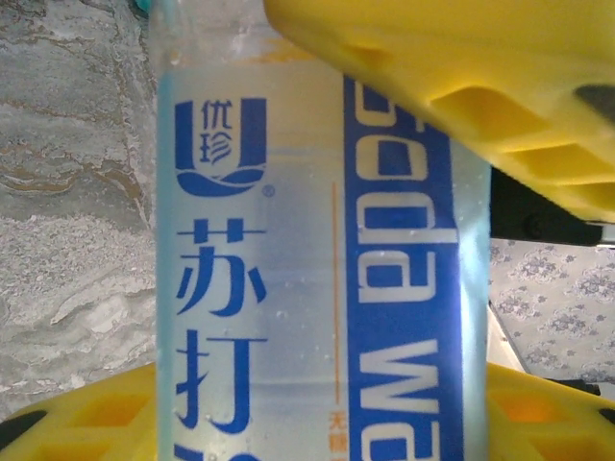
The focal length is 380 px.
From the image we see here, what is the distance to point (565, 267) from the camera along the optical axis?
0.587 metres

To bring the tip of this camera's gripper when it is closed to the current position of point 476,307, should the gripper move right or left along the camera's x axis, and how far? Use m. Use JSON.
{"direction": "right", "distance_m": 0.024}

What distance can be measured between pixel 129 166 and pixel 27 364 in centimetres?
13.0

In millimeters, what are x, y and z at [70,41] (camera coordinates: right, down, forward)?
(-163, -127, 251)

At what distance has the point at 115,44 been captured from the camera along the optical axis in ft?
0.906

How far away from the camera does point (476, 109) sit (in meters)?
0.047

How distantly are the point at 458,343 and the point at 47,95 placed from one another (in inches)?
10.61

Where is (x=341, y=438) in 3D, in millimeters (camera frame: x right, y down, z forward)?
(4, 30, 54)

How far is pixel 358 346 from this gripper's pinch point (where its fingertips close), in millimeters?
43

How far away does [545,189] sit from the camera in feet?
0.177

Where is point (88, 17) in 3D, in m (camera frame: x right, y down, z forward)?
(-0.160, -0.153, 0.267)

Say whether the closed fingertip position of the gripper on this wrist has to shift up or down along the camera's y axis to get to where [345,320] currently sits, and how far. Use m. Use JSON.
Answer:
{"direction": "up", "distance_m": 0.022}

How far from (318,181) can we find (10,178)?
0.709ft

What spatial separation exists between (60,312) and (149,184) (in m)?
0.099

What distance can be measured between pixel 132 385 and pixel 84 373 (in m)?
0.152

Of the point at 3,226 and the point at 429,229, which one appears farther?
the point at 3,226

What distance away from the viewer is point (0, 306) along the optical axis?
17.7cm

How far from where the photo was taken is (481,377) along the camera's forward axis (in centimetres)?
5.7

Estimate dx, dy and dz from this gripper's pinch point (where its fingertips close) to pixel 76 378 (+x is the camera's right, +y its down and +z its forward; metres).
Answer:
(-0.121, 0.040, 0.096)

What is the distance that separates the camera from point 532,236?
103mm

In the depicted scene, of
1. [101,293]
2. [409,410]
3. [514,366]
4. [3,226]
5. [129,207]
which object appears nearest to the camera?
[409,410]

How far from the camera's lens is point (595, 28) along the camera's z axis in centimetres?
3.0

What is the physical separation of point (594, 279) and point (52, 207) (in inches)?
27.18

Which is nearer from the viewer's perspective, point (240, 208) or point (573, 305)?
point (240, 208)

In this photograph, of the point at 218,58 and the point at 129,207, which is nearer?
the point at 218,58

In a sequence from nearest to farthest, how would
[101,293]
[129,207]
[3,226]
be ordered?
[3,226]
[101,293]
[129,207]

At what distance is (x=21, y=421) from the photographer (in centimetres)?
6.1
